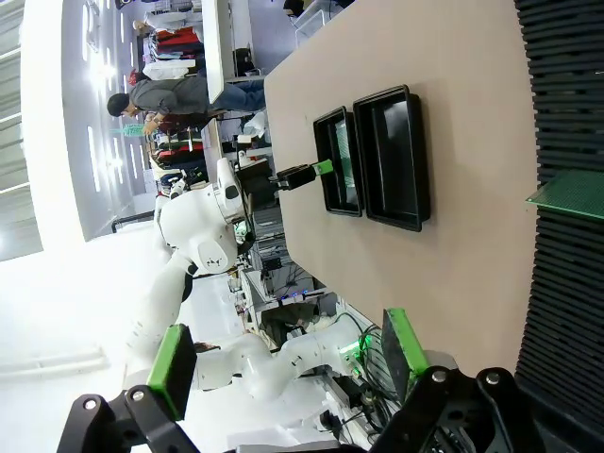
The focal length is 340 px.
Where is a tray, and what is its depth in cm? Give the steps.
Position in the image: (389, 115)
Opposite edges: (385, 91), (402, 228)
Apparent span = √((402 − 385)² + (228 − 91)²) = 138 px
Physical span ≈ 19.2 cm
Distance = focal length × physical span / apparent span = 340 × 19.2 / 138 = 47.3 cm
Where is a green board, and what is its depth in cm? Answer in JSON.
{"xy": [576, 191], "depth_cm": 18.8}
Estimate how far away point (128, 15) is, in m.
4.863
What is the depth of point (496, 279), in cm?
34.7
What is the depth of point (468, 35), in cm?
29.8
